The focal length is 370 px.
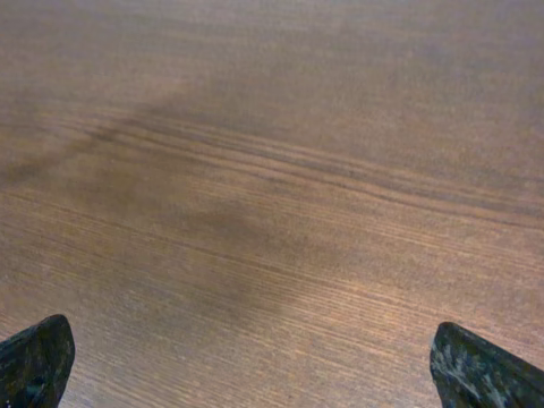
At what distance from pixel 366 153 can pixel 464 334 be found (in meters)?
0.22

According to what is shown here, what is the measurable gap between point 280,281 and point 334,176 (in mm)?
91

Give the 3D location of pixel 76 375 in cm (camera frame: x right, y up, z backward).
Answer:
(-12.6, -11.0, -22.9)

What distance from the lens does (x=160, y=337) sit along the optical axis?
0.24 m

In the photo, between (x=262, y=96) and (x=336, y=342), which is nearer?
(x=336, y=342)

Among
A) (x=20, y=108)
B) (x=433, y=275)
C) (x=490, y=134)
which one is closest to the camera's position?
(x=433, y=275)

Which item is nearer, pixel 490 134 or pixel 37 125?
pixel 490 134

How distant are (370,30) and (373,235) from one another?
213 millimetres

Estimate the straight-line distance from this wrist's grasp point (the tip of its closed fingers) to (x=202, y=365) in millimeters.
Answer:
152

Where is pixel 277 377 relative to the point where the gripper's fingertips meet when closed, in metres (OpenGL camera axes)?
(0.007, -0.070, -0.126)

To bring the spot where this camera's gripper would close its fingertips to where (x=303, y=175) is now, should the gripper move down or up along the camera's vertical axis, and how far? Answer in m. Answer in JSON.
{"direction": "up", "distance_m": 0.057}

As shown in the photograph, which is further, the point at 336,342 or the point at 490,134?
the point at 490,134

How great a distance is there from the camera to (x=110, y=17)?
40.1 cm

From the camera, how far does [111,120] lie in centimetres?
32.8

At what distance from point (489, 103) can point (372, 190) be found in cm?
12.7

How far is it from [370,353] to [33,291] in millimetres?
236

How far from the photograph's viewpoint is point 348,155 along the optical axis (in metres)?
0.29

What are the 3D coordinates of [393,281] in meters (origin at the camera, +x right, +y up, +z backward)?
(0.079, -0.050, -0.242)

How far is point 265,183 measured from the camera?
28.4 centimetres

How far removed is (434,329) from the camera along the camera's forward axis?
22.6 centimetres

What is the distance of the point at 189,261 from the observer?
259mm

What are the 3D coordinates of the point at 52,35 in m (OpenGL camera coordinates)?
(-0.244, 0.188, -0.395)

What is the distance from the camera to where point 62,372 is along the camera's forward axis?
0.09m

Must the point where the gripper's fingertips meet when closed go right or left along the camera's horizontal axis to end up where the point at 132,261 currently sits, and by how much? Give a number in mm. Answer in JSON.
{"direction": "left", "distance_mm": 97}

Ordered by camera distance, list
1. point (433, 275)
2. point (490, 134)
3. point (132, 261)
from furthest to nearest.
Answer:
point (490, 134)
point (132, 261)
point (433, 275)

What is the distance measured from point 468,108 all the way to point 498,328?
0.562 ft

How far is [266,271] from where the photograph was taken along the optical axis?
25.1 centimetres
